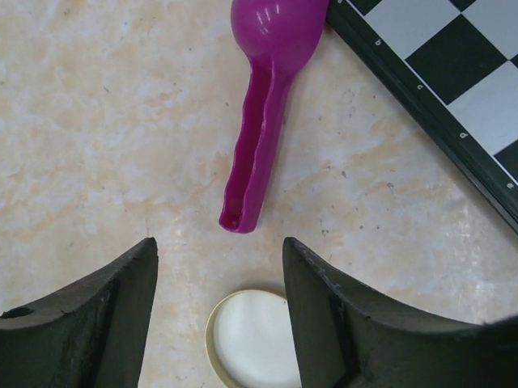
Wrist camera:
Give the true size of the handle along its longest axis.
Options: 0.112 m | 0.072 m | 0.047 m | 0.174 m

0.112 m

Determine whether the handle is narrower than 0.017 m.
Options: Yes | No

No

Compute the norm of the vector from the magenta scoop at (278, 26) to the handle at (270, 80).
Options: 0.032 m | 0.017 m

0.032 m

